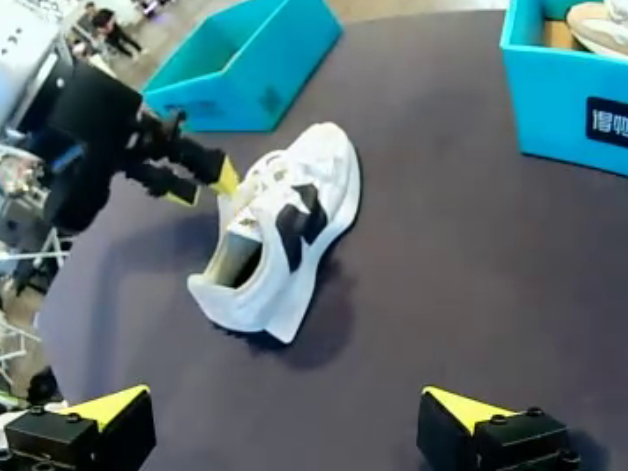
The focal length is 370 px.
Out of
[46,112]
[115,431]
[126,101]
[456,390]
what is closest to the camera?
[115,431]

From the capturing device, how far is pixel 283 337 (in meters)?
0.39

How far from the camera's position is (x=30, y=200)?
2.44 meters

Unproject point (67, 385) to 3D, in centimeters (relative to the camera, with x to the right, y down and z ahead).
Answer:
(-50.3, 30.4, 59.5)

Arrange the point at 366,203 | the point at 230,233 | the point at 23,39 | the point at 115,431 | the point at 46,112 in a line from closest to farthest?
1. the point at 115,431
2. the point at 23,39
3. the point at 46,112
4. the point at 230,233
5. the point at 366,203

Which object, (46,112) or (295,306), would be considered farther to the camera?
(295,306)

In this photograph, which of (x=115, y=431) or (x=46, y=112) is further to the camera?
(x=46, y=112)

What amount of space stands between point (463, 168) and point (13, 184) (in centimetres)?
353.1

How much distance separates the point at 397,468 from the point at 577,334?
0.643ft

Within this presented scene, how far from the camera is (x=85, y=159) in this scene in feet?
0.69

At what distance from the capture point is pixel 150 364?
0.49 m

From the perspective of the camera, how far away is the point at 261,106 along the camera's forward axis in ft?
1.94

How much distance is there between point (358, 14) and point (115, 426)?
288.4 centimetres

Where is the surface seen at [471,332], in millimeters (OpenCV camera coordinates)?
(144, 85, 307)

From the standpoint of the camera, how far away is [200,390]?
1.392 feet

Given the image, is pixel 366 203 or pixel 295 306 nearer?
pixel 295 306

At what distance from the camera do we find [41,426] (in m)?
0.06

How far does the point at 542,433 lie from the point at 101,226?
3.220 ft

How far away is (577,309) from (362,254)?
23.6 centimetres

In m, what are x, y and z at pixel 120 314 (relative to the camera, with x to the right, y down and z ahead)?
(-0.351, 0.142, 0.600)

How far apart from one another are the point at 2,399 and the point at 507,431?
372.5 centimetres

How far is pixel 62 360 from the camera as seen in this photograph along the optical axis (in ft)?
2.14

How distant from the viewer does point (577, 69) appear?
0.754 feet
